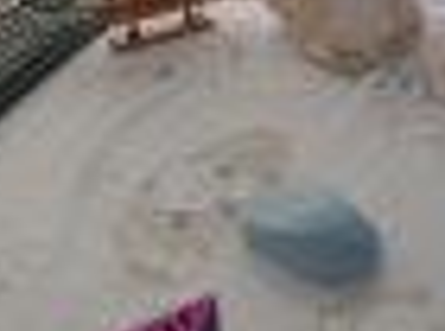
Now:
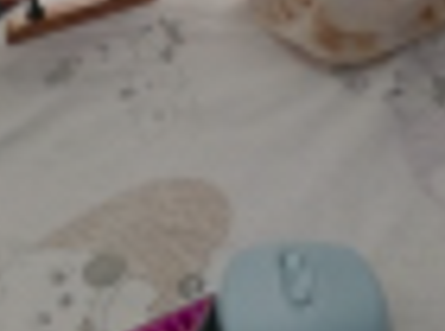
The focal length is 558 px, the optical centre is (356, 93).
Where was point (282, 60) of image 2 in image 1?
[309, 67]
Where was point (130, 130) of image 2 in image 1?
[222, 105]
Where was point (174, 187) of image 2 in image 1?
[257, 133]
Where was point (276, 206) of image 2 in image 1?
[315, 142]
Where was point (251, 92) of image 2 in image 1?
[292, 85]
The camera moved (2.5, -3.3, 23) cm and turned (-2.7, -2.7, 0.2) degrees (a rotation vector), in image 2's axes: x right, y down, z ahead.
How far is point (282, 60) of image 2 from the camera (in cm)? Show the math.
In image 1: (309, 67)
Lens distortion: small
Corrected for the turn = (309, 67) rotated by (2.7, 2.7, -0.2) degrees = (335, 41)
Parallax in x = 335 - 282 = 53 px
Pixels from centre = 335 - 356 = -21 px
Depth = (focal length * move right - pixels from centre * move ahead) / parallax = (558 * 2.5 - (-21) * 23) / 53 = (1395 - (-483)) / 53 = 1878 / 53 = 35.4 cm
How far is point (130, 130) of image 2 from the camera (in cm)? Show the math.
In image 1: (222, 105)
Lens distortion: too large to triangulate
Depth by eye: about 29.9 cm
